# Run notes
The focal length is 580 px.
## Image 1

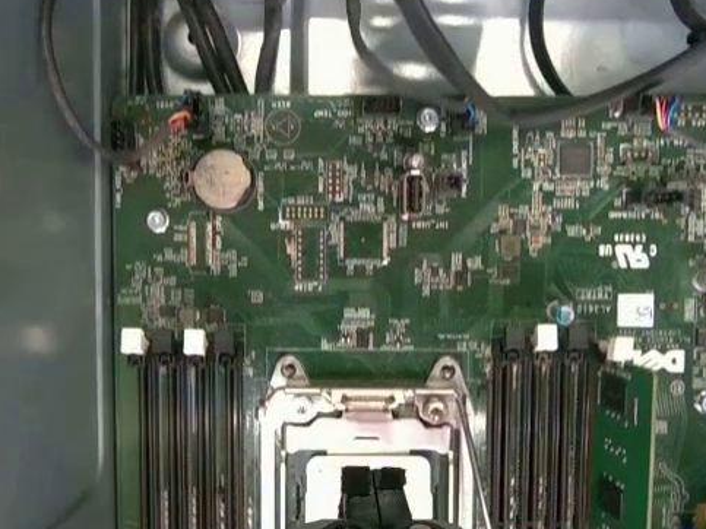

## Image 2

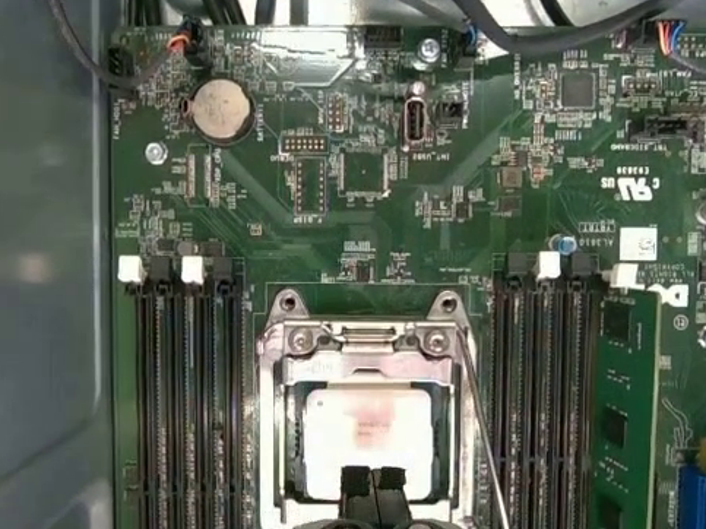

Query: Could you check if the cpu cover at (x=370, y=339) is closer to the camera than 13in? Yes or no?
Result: yes
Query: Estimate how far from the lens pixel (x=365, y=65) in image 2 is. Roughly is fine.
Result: approximately 8in
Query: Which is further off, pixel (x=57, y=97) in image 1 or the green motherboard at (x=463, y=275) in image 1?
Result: the green motherboard at (x=463, y=275) in image 1
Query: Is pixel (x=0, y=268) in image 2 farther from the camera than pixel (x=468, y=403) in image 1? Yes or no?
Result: no
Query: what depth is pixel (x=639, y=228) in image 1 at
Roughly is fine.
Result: approximately 8in
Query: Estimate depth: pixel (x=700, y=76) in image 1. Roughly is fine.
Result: approximately 8in
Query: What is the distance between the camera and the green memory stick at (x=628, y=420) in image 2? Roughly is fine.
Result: approximately 7in
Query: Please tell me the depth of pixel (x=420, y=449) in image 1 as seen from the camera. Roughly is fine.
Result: approximately 8in
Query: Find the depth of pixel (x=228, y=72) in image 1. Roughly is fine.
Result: approximately 8in
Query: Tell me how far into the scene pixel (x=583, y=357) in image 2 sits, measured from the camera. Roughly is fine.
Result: approximately 8in
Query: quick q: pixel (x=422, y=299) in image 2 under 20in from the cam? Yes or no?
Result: yes
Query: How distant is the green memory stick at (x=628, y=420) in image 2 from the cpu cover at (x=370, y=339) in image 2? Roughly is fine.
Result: approximately 3in
